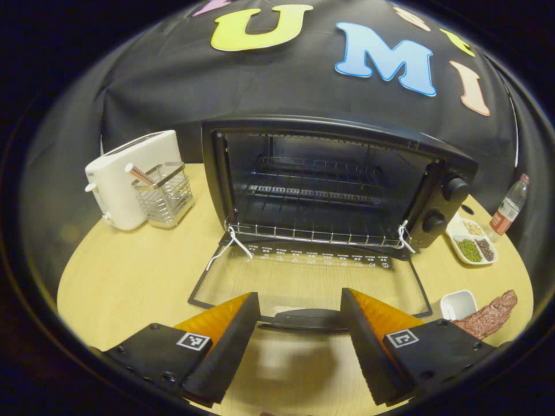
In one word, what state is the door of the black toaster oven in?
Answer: Open
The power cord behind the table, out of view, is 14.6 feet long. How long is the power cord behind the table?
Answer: 14.6 feet
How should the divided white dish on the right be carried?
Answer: Keep it level to avoid spilling.
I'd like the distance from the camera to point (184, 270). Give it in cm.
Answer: about 24 cm
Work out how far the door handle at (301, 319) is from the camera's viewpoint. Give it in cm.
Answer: about 14 cm
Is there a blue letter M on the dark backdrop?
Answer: Yes, there is.
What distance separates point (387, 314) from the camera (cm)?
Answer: about 8 cm
